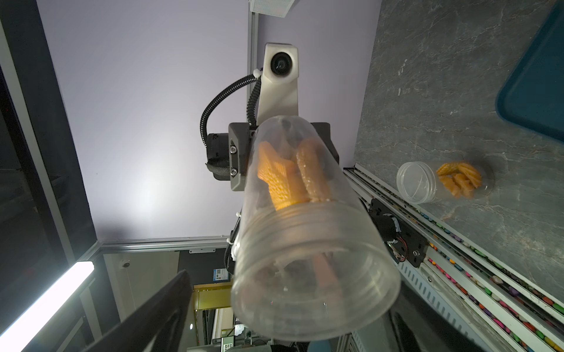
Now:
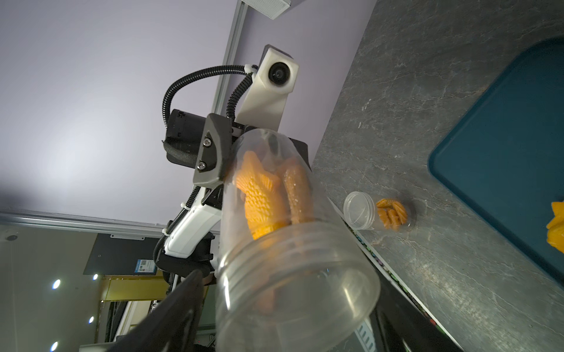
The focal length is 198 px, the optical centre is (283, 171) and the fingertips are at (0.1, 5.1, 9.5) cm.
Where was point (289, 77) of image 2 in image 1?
[292, 63]
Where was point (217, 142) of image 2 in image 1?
[237, 144]
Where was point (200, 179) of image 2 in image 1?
[234, 184]
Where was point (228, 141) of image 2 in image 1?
[246, 140]
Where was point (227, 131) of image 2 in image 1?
[245, 133]
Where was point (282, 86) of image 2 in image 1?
[287, 75]
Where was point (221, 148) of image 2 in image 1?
[239, 147]
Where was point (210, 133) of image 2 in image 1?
[232, 140]
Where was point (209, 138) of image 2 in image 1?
[233, 145]
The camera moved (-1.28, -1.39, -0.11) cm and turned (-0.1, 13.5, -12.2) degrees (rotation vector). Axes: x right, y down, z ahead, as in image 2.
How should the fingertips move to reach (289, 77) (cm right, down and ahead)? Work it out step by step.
In image 1: (292, 63)
Lens distortion: small, but non-square pixels can throw off triangulation
Depth by eye ≈ 18.8 cm
Right of the camera ≈ 0.6 cm
Down from the camera ≈ -8.4 cm
Offset = (right, down, depth) - fingertips = (0.6, -8.4, 18.8) - (0.1, 5.1, 9.5) = (0.5, -13.5, 9.3) cm
Between the fingers? no
